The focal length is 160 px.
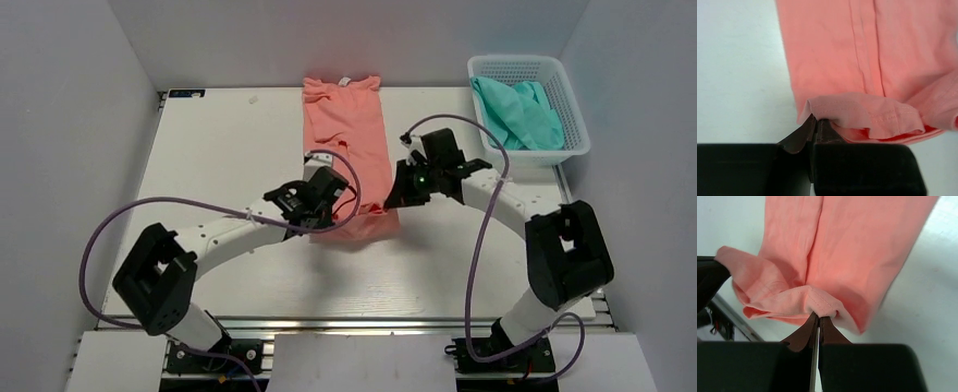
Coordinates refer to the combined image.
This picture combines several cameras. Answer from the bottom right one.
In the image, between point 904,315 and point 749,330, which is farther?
point 749,330

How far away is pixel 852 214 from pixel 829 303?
0.119 metres

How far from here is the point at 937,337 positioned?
6.83 inches

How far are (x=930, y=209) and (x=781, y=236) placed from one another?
20.3 cm

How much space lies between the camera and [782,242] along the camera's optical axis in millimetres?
261

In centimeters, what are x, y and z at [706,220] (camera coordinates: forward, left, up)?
(37.7, 28.9, 18.1)

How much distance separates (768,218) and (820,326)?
23.8 centimetres

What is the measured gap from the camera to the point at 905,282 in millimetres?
177

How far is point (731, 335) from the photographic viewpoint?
1.498 ft

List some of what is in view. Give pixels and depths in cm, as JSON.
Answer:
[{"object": "hem", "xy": [815, 303], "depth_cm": 13.7}]

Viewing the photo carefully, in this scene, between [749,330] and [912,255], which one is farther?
[749,330]

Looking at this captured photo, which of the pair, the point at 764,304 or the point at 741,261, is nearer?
the point at 764,304

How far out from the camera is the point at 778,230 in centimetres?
25.9

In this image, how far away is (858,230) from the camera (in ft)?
0.624

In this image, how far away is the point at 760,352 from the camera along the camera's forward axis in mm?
32

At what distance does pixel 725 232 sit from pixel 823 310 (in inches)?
13.54

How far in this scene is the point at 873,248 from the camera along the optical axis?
18.6cm

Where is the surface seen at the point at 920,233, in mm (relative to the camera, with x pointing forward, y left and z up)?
(157, -93, 63)
